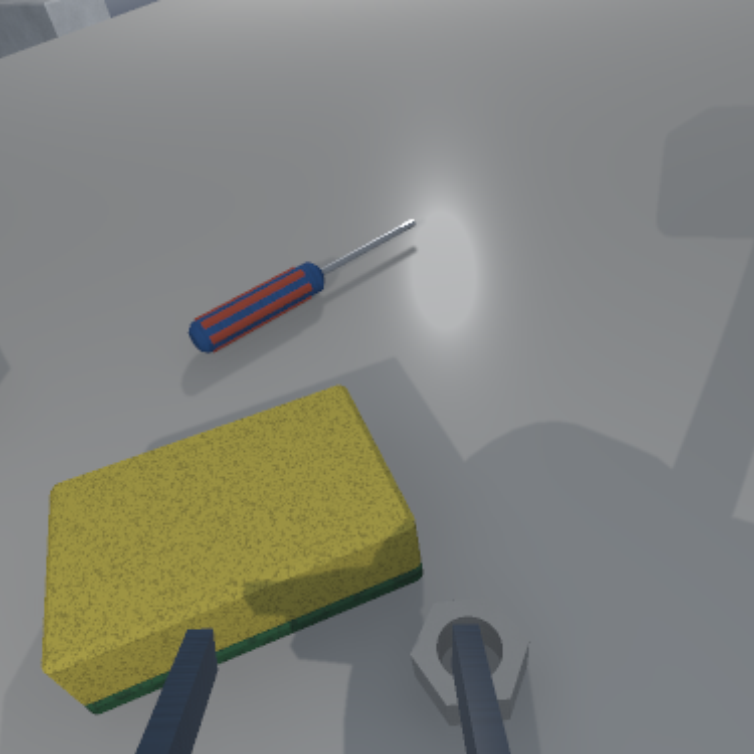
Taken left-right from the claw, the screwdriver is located 3.8 centimeters left.
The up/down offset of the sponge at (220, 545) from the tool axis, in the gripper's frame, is 0.6 centimeters up.
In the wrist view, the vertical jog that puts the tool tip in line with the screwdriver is 4.9 centimeters up.
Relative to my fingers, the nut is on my right.
